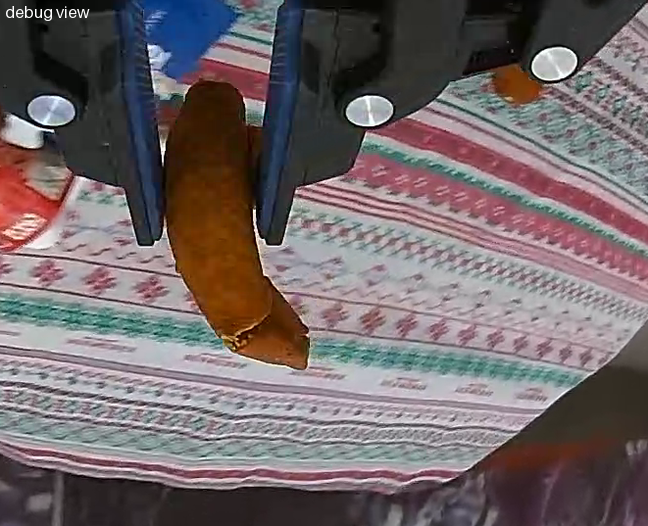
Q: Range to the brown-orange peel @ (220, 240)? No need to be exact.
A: Around 11 cm
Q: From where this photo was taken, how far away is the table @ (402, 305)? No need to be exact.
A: Around 39 cm
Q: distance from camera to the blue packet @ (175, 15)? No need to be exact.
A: Around 22 cm
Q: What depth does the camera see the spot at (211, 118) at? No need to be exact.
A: Around 11 cm
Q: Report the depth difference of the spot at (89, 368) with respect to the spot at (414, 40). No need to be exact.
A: Around 28 cm
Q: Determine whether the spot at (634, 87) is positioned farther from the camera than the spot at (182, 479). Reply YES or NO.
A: NO
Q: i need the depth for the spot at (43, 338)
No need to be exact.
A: Around 33 cm
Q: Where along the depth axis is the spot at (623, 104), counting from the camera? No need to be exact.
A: Around 33 cm
